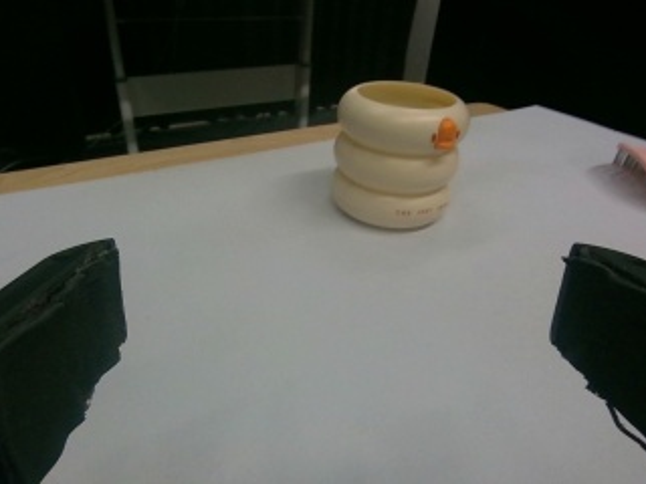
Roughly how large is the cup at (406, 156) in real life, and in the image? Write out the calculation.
True span: about 9.8 cm
Endpoints: (333, 148), (458, 162)
Span in the image = sqrt((458 - 333)^2 + (162 - 148)^2) = 126 px
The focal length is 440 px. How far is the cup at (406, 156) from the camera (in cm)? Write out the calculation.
Distance = focal length * true span / span in the image = 440 * 9.8 / 126 = 34.2 cm
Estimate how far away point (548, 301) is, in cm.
29.4
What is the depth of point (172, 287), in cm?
28.8
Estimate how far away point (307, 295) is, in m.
0.288
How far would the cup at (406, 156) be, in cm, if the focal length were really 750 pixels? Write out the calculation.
Distance = focal length * true span / span in the image = 750 * 9.8 / 126 = 58.3 cm
